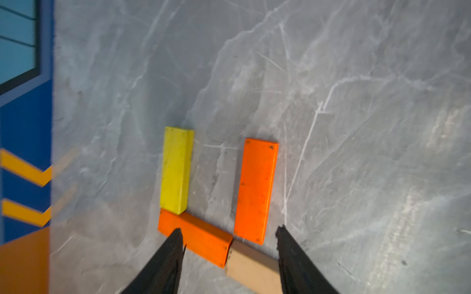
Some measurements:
Is the yellow plank at [177, 137] leftwards compared to the claw? -> yes
Is the orange block at [260, 151] leftwards compared to the claw? -> no
I need the approach-axis distance from the fingertips to the orange block at [260, 151]. Tell me briefly. -> 6.6 cm forward.
